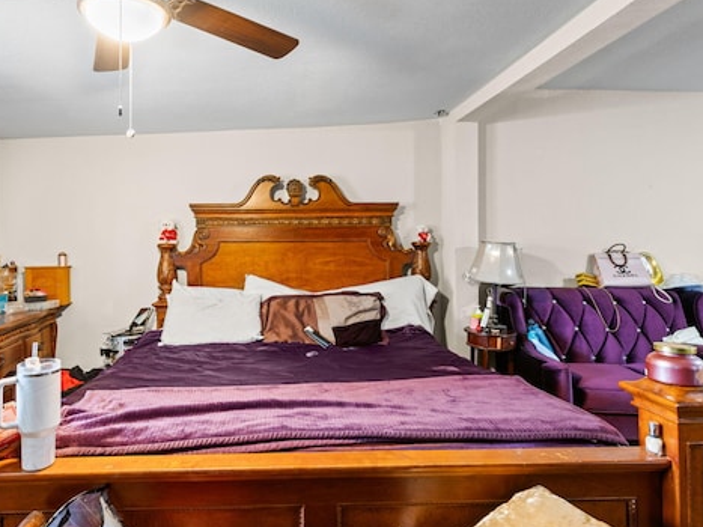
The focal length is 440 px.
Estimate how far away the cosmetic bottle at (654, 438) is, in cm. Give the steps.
Edge pixels: (653, 420), (654, 455)
True size: about 9.5 cm
Size in the image = sqrt((654 - 653)^2 + (455 - 420)^2) = 35 px
Depth = focal length * true size / size in the image = 440 * 9.5 / 35 = 119.4 cm
